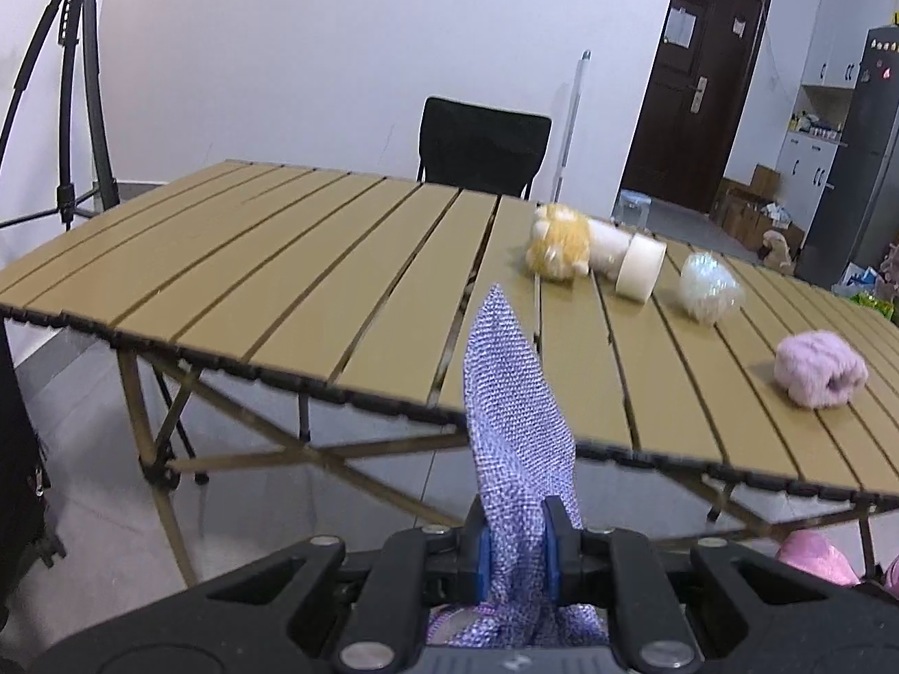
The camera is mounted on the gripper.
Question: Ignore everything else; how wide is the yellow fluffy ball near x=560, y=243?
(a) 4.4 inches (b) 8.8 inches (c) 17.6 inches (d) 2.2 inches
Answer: d

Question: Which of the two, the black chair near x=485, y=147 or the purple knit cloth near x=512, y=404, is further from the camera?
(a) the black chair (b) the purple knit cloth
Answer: a

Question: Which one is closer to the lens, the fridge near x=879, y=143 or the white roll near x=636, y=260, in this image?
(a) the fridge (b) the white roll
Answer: b

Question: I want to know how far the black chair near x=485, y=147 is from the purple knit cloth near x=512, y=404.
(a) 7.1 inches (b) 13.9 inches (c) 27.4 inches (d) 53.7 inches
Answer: d

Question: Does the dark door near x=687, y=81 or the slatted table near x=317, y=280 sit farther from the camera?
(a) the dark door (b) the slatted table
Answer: a

